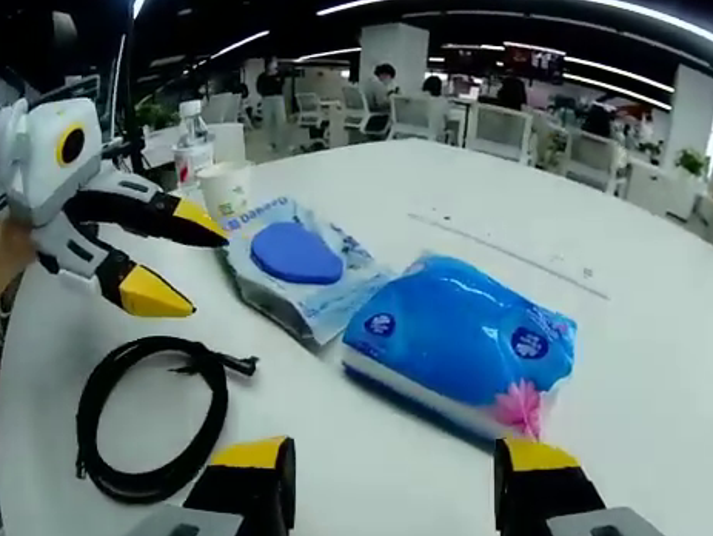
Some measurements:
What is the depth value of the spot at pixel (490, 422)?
5.7 in.
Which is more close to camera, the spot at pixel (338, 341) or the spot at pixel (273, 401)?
That's the spot at pixel (273, 401).
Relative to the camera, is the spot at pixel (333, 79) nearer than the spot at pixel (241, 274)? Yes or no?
no
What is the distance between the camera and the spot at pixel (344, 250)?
13.0 in.
